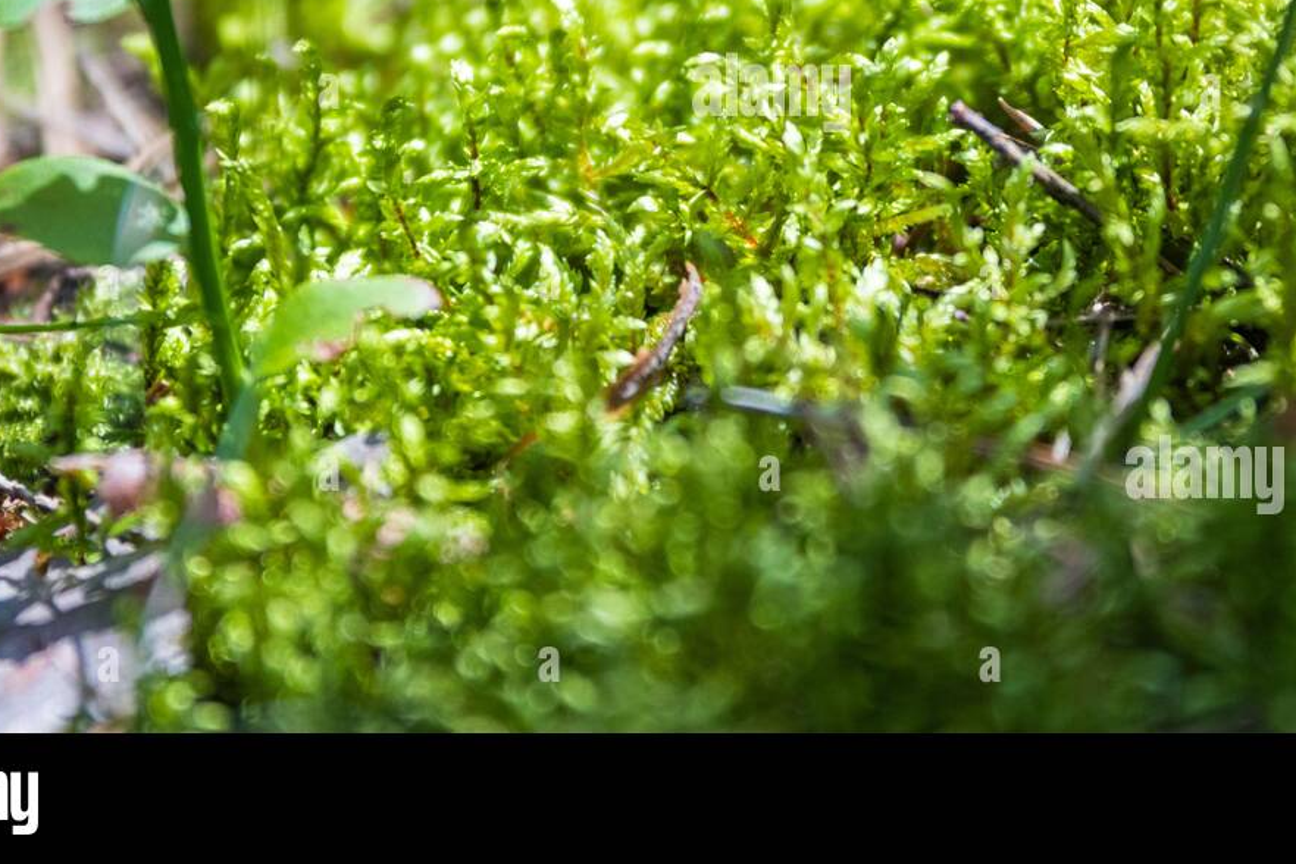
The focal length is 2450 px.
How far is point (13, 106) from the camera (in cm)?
34.0
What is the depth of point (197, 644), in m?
0.22
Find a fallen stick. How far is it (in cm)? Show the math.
Location: (1038, 171)
Edges: (951, 103), (1179, 272)
Size in the image = √((1179 − 951)² + (272 − 103)²) = 284 px
Physical size ≈ 3.0 cm
Depth = focal length × physical size ÷ size in the image = 2450 × 3.0 ÷ 284 = 25.9 cm
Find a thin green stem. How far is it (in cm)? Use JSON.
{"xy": [174, 71], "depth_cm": 22.7}
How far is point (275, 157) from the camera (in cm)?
27.5
